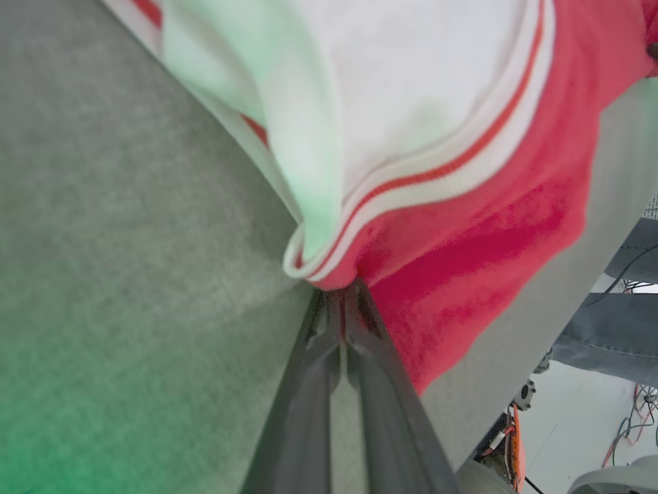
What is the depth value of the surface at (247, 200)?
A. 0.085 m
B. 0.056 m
A
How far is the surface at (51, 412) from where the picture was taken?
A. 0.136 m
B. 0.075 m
B
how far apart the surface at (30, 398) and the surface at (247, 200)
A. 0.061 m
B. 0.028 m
A
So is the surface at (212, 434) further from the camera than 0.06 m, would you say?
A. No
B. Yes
B
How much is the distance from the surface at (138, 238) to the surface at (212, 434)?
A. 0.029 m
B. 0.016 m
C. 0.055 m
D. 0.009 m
C
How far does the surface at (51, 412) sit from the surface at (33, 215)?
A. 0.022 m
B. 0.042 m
B
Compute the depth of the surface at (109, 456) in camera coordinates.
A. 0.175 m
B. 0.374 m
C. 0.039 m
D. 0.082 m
D
